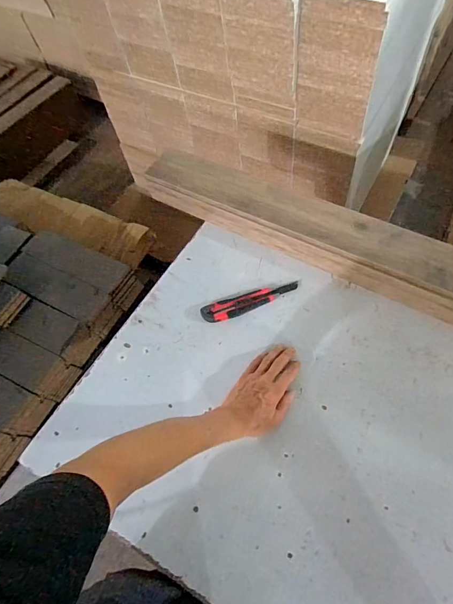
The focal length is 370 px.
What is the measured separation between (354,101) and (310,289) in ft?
1.78

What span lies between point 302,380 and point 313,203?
1.110 ft

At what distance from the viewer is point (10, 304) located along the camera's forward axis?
3.836 feet

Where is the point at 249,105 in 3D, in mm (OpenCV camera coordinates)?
(72, -583, 1102)

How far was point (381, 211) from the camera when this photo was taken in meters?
1.64

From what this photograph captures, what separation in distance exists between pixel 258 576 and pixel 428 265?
55.2 centimetres

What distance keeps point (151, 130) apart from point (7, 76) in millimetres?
1463

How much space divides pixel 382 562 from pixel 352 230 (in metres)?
0.52

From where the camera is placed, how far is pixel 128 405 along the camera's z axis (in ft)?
2.12

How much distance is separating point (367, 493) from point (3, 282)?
3.737 feet

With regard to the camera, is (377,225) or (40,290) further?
(40,290)

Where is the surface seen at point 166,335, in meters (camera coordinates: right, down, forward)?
(-0.110, 0.063, 0.701)

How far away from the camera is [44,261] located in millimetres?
1225

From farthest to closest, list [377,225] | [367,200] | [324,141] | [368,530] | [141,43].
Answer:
[367,200]
[141,43]
[324,141]
[377,225]
[368,530]

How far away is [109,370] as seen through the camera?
670mm

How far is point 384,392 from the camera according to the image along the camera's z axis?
0.61 meters

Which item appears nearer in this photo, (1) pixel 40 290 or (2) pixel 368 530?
(2) pixel 368 530

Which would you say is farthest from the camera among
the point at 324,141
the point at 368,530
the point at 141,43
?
the point at 141,43

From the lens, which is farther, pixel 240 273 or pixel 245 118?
pixel 245 118

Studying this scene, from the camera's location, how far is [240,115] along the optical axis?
3.802 feet

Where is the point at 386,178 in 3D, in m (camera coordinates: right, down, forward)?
(0.760, -0.585, 1.723)

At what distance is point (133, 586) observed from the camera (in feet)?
1.62

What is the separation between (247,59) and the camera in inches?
38.60
